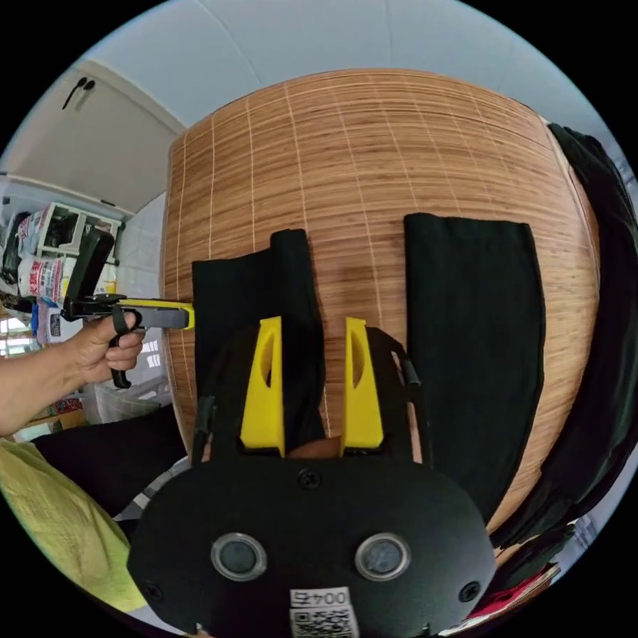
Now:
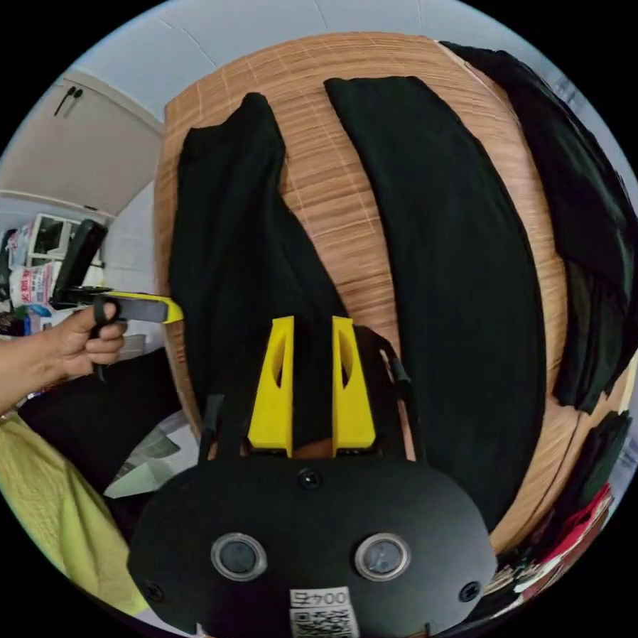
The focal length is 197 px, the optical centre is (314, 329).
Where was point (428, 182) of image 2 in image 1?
[461, 450]
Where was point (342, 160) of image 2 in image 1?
hidden
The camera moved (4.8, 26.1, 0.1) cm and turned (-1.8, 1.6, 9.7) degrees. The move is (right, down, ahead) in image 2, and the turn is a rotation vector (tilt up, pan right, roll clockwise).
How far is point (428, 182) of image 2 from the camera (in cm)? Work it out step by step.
Match in image 1: (461, 450)
Lens distortion: too large to triangulate
Estimated depth ≈ 16.3 cm
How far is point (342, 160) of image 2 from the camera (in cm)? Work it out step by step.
Match in image 1: hidden, so can't triangulate
Estimated depth ≈ 18.1 cm
